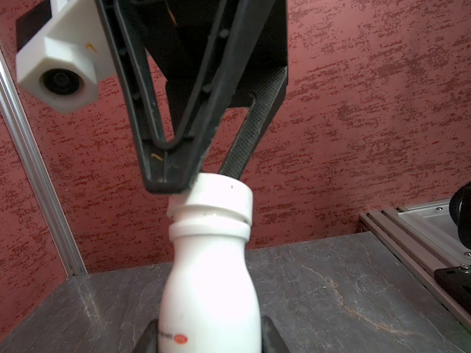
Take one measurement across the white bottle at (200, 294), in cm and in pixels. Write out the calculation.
Real size ≈ 3.0 cm
Opposite edges: (162, 294), (256, 295)
Size in the image = √((256 - 162)² + (295 - 294)²) = 94 px
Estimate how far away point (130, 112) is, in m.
0.09
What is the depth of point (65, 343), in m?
0.43
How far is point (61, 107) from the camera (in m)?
0.16
